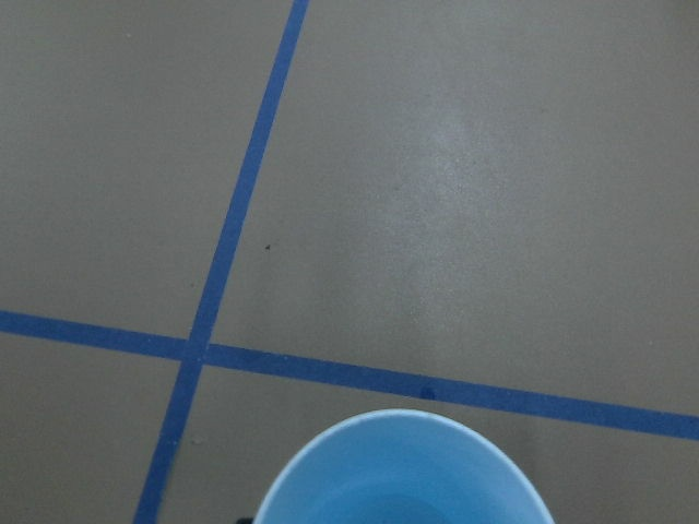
### Check if the spot at pixel x=230, y=492 is closer to camera than the spot at pixel x=478, y=248.
[A] Yes
[B] No
[A]

### Check if the spot at pixel x=91, y=331 is closer to camera than the spot at pixel x=523, y=489.
[A] No
[B] Yes
[A]

### What distance is the spot at pixel x=182, y=307 from the camera at?
[A] 9.3 in
[B] 5.4 in
[C] 16.2 in
[A]

### The spot at pixel x=93, y=318: less than 4 in from camera?
[A] Yes
[B] No
[B]

### What's the camera's distance to the spot at pixel x=530, y=316?
[A] 9.2 in
[B] 4.2 in
[C] 6.2 in
[A]

### How far are the spot at pixel x=182, y=307 and the spot at pixel x=530, y=316 from each other?
[A] 28.8 in
[B] 6.4 in
[C] 13.6 in
[D] 61.1 in
[B]

### How distant is the spot at pixel x=478, y=248 from the spot at pixel x=230, y=492?
[A] 3.2 in
[B] 6.2 in
[C] 11.7 in
[D] 1.7 in
[B]

### How far is it from the spot at pixel x=91, y=331 over to the spot at pixel x=523, y=489?
[A] 3.5 in
[B] 7.6 in
[C] 1.6 in
[B]

